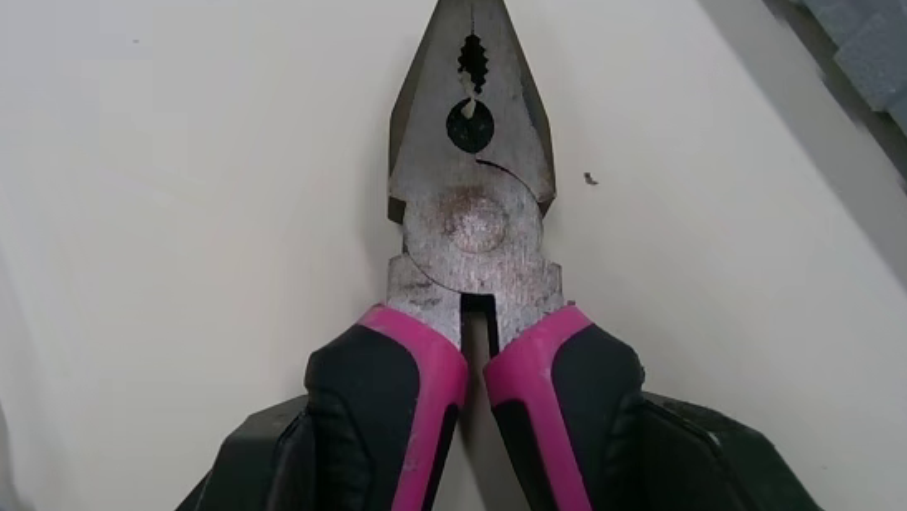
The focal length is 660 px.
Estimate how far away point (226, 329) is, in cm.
10.2
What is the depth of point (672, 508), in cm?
8.4
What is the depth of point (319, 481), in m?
0.089
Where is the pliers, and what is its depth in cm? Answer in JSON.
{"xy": [471, 156], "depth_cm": 10.4}
